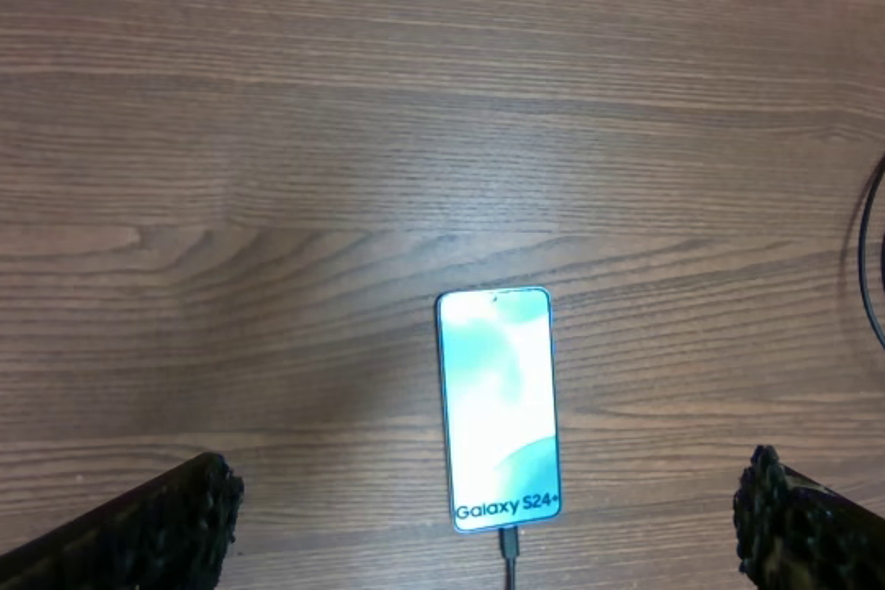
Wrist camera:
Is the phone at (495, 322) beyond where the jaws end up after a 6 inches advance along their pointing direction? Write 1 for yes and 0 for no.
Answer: 1
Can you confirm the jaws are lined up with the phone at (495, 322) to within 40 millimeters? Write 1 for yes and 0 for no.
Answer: 0
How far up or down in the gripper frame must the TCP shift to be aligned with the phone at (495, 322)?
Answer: 3.8 inches down
